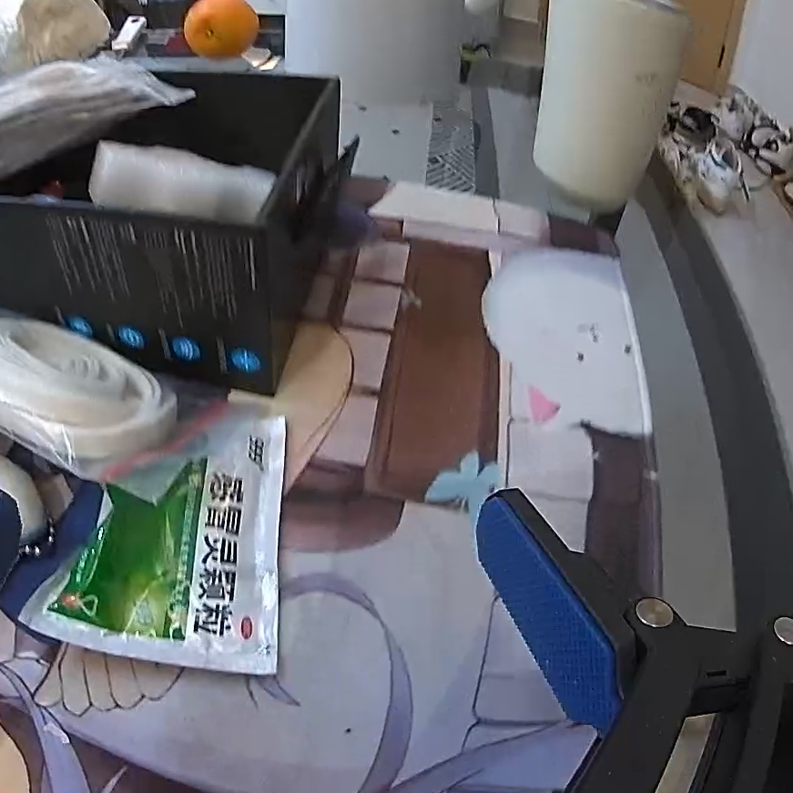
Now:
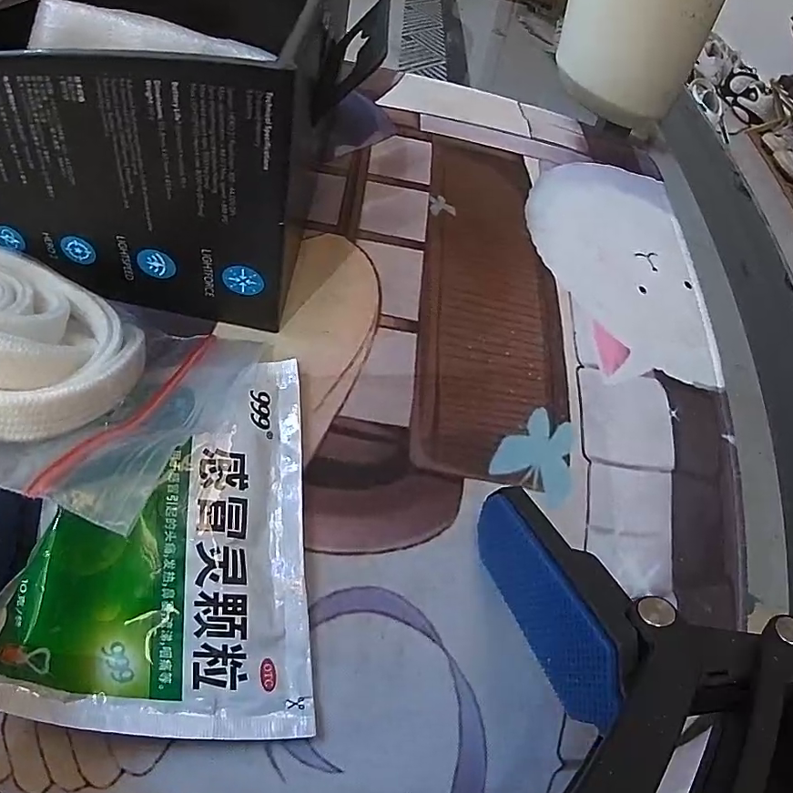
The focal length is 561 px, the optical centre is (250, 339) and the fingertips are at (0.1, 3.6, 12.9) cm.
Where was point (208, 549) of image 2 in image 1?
[212, 539]
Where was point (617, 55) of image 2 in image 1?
[580, 149]
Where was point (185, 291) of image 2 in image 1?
[206, 368]
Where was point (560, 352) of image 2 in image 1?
[495, 410]
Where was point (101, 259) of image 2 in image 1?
[147, 344]
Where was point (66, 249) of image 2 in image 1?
[122, 336]
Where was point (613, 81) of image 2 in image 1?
[578, 172]
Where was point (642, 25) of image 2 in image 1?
[598, 120]
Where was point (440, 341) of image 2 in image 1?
[396, 403]
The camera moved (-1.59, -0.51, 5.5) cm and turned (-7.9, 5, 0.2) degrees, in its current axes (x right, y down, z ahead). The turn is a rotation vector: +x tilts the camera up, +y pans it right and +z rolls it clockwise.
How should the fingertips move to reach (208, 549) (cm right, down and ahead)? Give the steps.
In image 1: (212, 539)
Lens distortion: small
Corrected for the turn = (212, 539) rotated by (7.9, -5, -0.2) degrees = (165, 457)
Parallax in y = 457 - 549 = -92 px
Pixels from centre = 457 - 339 = 118 px
Depth = (focal length * move down - pixels from centre * move ahead) / parallax = (561 * (-0.51) - 118 * 5.5) / (-92) = (-286.11 - 649) / (-92) = -935.11 / (-92) = 10.2 cm
Right of the camera ≈ -0.8 cm
Down from the camera ≈ 4.0 cm
From the fingertips = (right, down, depth) - fingertips = (-0.8, 4.0, 10.2) - (0.1, 3.6, 12.9) = (-0.9, 0.4, -2.7) cm
Between the fingers? maybe
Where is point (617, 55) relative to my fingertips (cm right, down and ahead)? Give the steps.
In image 1: (580, 149)
Lens distortion: too large to triangulate
Estimated depth ≈ 19.7 cm
Right of the camera ≈ 17.4 cm
Down from the camera ≈ -13.4 cm
From the fingertips = (right, down, depth) - fingertips = (17.4, -13.4, 19.7) - (0.1, 3.6, 12.9) = (17.3, -17.0, 6.8) cm
Between the fingers? no
